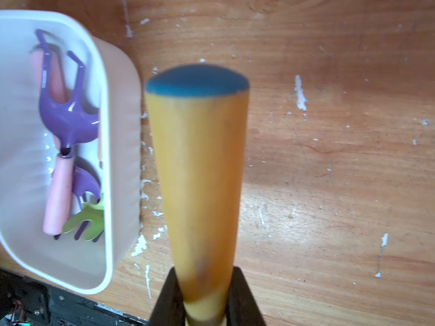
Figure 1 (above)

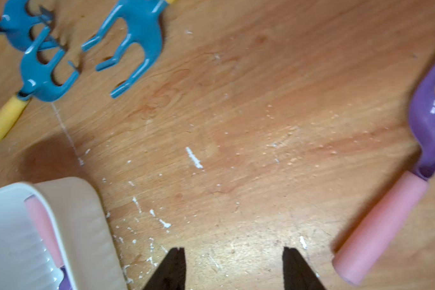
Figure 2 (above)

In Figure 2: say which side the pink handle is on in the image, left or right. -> Right.
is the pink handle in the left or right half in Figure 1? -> Left.
